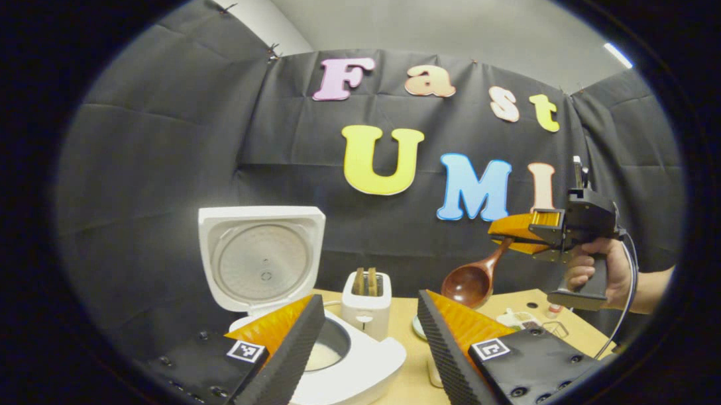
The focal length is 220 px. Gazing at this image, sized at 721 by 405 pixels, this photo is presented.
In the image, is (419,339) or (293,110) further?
(293,110)

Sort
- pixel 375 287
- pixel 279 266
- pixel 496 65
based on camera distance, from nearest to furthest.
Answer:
pixel 279 266, pixel 375 287, pixel 496 65

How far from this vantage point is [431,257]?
87.4cm

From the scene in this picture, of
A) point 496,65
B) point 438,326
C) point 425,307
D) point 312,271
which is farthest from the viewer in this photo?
point 496,65

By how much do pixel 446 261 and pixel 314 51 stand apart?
1.514 m

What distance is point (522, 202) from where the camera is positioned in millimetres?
794

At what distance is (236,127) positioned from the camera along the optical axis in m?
0.841

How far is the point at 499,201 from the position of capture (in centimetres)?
81.5

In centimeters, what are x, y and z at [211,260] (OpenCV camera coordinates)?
(-25.4, 10.9, 28.0)

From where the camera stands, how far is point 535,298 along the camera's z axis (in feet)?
2.054

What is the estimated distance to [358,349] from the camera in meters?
0.301

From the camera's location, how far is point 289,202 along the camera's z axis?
91.4cm

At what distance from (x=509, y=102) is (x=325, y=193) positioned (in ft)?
3.544

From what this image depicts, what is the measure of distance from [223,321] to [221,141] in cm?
96.8

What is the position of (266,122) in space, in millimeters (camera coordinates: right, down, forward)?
(-475, -456, 923)

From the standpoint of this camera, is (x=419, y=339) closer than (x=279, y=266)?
No

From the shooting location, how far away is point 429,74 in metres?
0.842

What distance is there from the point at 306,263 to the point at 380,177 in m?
0.553

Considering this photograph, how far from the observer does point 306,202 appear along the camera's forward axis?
91.0cm

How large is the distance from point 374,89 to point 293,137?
465mm

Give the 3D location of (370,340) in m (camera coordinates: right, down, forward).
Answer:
(0.017, 0.303, 0.327)

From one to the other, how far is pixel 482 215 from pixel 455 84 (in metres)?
0.740
